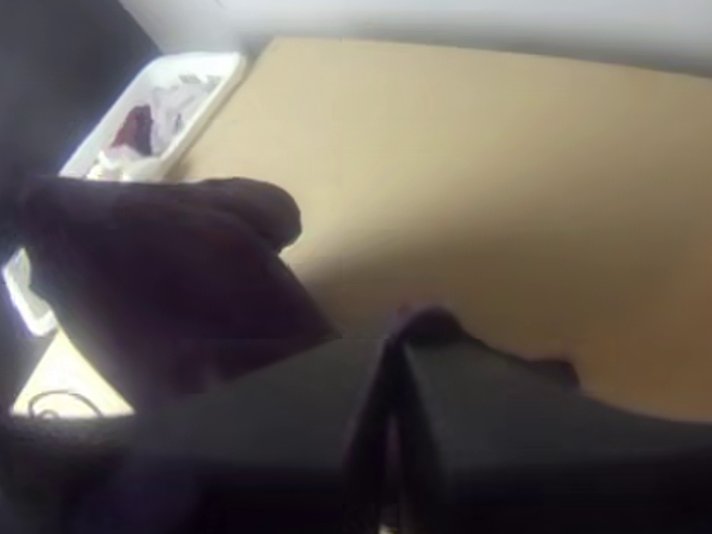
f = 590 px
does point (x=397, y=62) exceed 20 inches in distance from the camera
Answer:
yes
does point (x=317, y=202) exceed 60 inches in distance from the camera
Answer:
no
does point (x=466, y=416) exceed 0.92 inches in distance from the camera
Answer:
yes
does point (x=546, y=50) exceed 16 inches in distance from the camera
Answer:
yes
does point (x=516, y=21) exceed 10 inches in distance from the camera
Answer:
yes
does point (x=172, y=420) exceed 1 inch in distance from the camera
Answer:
yes
